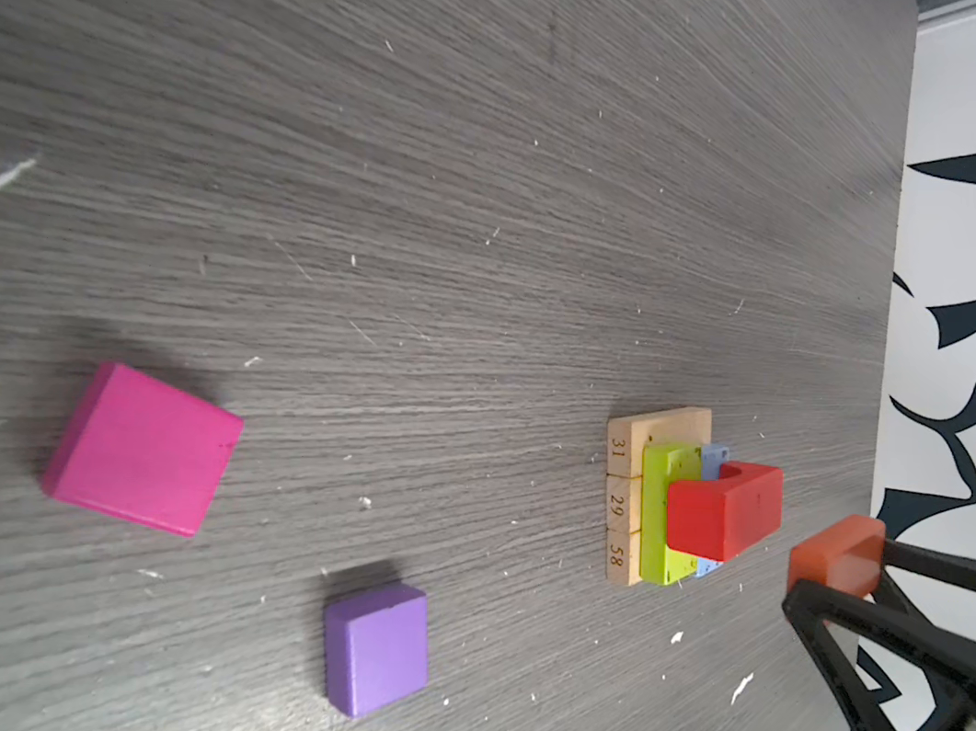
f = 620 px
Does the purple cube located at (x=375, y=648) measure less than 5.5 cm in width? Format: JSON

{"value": true}

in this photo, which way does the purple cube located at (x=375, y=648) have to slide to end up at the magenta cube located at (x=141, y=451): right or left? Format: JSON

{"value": "left"}

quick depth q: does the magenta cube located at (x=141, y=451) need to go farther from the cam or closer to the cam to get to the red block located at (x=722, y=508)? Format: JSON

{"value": "farther"}

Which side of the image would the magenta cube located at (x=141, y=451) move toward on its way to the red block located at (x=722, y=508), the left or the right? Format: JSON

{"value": "right"}

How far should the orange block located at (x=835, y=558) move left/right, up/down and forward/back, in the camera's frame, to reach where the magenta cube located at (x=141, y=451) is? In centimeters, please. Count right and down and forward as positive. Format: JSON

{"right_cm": -19.7, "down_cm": -3.7, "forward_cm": -9.4}

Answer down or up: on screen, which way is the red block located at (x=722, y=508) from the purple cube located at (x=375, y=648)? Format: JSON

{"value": "up"}

